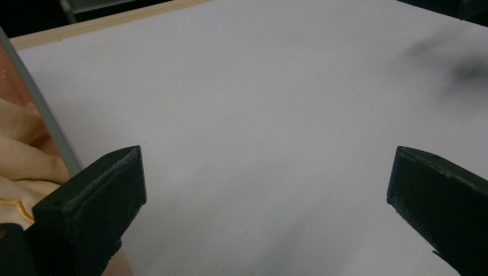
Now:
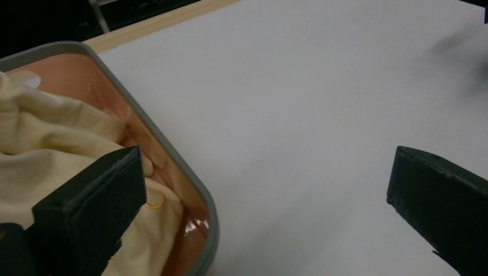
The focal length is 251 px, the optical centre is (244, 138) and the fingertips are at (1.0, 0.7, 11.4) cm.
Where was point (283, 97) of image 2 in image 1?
[248, 95]
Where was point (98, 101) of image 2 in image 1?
[18, 93]
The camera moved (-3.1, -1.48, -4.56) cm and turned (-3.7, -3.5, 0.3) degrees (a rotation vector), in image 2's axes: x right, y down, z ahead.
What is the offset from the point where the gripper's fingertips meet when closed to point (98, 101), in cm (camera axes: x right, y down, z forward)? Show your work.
In image 1: (18, 93)
Lens distortion: small
Corrected for the turn = (18, 93) rotated by (3.7, 3.5, -0.3) degrees = (41, 80)
Shift in x = 41 - 98 = -57 px
Pixels from centre = 41 - 244 = -203 px
Depth = (focal length × move right - pixels from centre × move ahead) / shift = (251 × (-3.1) - (-203) × (-4.56)) / (-57) = (-778.1 - 925.68) / (-57) = -1703.78 / (-57) = 29.9 cm
Right of the camera ≈ -17.6 cm
Down from the camera ≈ -4.4 cm
From the fingertips = (right, down, depth) - fingertips = (-17.6, -4.4, 29.9) - (1.0, 0.7, 11.4) = (-18.6, -5.1, 18.5) cm
Between the fingers? no
